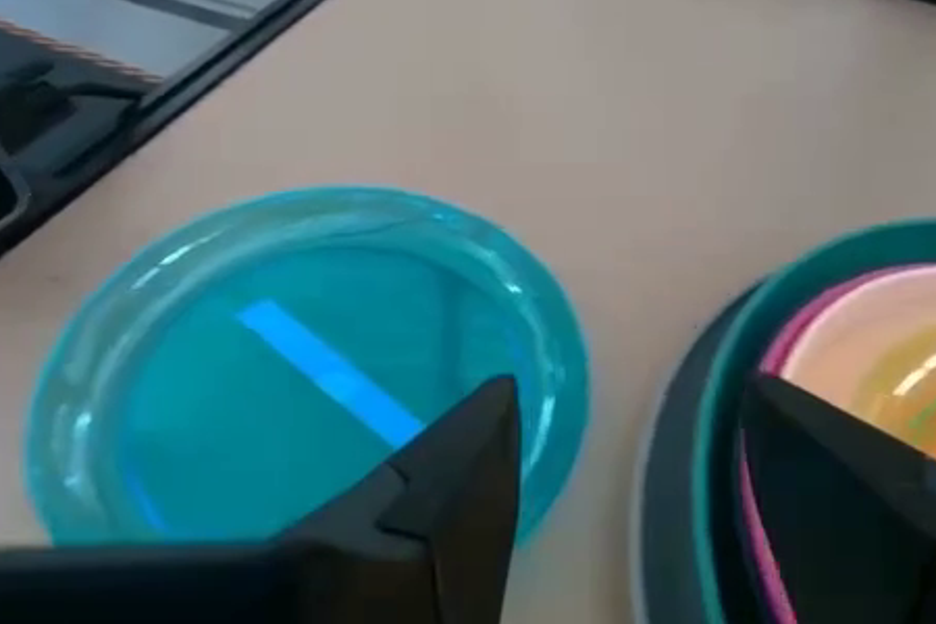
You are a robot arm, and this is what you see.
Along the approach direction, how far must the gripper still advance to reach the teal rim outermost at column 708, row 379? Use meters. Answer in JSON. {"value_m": 0.072}
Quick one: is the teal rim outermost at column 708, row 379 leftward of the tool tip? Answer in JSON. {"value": false}
